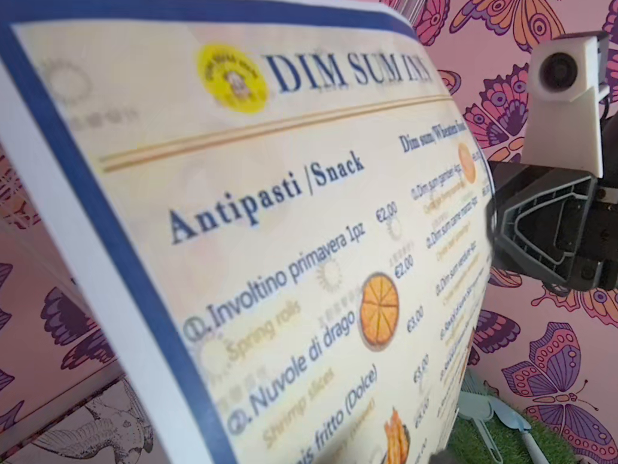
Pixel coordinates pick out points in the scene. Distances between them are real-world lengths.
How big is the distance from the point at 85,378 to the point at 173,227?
1.794 ft

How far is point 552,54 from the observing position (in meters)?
0.234

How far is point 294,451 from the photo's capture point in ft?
0.252

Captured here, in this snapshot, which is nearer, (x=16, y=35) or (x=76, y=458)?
(x=16, y=35)

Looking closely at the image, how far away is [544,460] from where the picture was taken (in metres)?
0.637

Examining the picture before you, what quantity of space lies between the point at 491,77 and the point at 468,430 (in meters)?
0.568

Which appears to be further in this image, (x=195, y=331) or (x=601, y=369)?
(x=601, y=369)

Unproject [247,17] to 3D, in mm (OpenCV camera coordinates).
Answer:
(-13, -43, 90)

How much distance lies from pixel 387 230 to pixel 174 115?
0.218 ft

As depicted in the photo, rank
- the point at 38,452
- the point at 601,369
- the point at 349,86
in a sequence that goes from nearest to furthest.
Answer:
1. the point at 349,86
2. the point at 38,452
3. the point at 601,369

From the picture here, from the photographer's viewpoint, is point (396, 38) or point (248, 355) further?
point (396, 38)

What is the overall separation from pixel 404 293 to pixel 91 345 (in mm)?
493

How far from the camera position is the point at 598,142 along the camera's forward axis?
9.30 inches

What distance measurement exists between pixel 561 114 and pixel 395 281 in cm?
20.2

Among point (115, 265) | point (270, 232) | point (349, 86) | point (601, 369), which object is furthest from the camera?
point (601, 369)

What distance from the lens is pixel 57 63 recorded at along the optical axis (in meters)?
0.060

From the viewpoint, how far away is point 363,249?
10.5cm

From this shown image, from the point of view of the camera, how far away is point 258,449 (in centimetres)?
7.0

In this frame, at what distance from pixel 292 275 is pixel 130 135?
0.037m

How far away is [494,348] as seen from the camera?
30.89 inches

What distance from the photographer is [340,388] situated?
90 mm

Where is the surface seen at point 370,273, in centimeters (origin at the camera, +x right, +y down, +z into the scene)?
(1.7, 1.1, 10.6)

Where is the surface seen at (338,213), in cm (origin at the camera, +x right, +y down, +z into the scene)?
(0.7, -0.4, 9.8)
